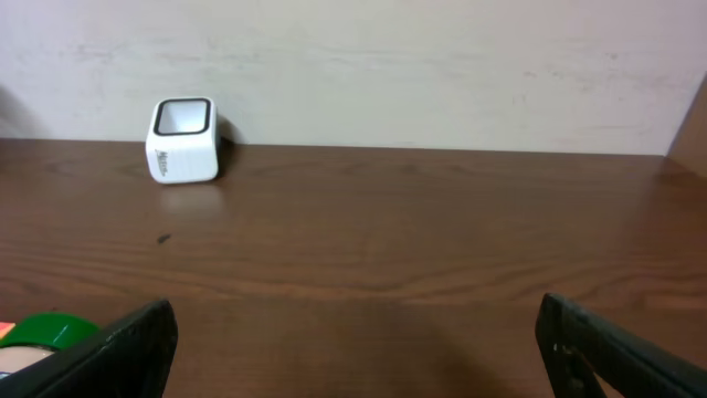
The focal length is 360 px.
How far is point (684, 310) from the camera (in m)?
0.312
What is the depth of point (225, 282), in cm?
33.3
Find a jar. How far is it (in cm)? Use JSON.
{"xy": [52, 331], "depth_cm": 20.9}
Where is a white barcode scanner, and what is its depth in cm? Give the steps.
Location: (182, 134)
Endpoints: (146, 140), (218, 140)
Apparent size = 218 - 146 = 72 px
Physical size: about 8.9 cm
Depth = focal length * physical size / apparent size = 360 * 8.9 / 72 = 44.5 cm
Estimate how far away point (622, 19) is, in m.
0.508
